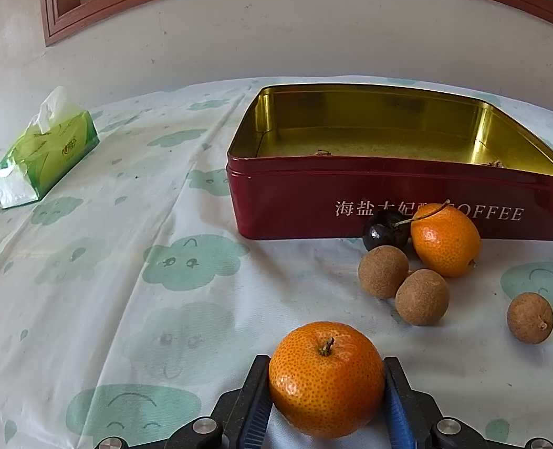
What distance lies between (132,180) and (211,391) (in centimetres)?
22.3

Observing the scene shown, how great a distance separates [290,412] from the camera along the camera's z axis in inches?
3.48

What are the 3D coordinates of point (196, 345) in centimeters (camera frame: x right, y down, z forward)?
(-3.8, 5.4, 13.7)

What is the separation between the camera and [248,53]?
63.7cm

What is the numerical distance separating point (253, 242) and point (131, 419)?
11.8cm

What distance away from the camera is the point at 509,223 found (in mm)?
167

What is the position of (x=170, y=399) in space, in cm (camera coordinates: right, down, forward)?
(-4.7, 7.0, 11.6)

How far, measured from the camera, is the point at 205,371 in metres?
0.126

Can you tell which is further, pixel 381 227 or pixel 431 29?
pixel 431 29

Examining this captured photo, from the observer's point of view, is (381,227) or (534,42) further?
(534,42)

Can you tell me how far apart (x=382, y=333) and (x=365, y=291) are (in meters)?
0.026

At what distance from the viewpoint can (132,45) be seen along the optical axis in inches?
25.09

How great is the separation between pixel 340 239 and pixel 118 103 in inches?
23.76

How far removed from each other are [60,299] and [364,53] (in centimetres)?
67.3

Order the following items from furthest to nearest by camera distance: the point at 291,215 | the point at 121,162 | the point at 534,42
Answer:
1. the point at 534,42
2. the point at 121,162
3. the point at 291,215

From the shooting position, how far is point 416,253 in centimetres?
15.6

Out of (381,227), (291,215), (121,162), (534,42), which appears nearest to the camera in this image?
(381,227)

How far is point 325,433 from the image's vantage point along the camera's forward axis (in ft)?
0.278

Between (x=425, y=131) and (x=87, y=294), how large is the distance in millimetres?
337

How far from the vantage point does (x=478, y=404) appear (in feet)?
0.316

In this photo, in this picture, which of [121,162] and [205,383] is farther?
[121,162]

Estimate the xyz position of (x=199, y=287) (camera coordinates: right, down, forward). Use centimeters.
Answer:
(-4.1, 3.2, 16.5)

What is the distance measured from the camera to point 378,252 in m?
0.144
